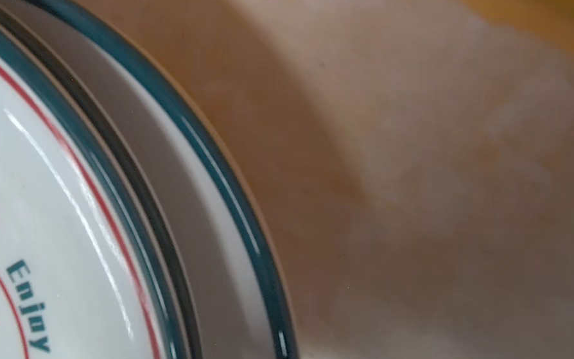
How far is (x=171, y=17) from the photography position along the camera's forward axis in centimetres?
10.5

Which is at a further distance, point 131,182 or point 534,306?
point 534,306

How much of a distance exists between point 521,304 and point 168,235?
0.259 feet

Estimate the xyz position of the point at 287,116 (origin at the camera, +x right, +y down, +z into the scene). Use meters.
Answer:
(-0.001, -0.014, 0.107)

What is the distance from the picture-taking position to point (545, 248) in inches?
4.31

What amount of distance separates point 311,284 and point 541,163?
0.175 feet

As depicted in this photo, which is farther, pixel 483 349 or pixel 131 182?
pixel 483 349

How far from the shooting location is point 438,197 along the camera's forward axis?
10.9 cm

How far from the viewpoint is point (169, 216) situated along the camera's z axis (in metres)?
0.091

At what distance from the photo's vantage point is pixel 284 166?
0.109 m

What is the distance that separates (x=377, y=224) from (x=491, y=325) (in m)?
0.032

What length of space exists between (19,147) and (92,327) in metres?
0.040

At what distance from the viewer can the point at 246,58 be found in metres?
0.105

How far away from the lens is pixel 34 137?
0.078 metres

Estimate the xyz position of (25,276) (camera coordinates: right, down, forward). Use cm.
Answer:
(-6.0, 2.1, 8.7)

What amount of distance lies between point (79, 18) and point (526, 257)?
4.25 inches

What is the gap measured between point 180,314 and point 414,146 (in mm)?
62

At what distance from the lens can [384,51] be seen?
0.105 meters

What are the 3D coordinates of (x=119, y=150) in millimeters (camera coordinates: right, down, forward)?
(-33, -5, 80)

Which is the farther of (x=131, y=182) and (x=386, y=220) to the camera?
(x=386, y=220)

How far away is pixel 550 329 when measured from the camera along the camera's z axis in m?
0.112
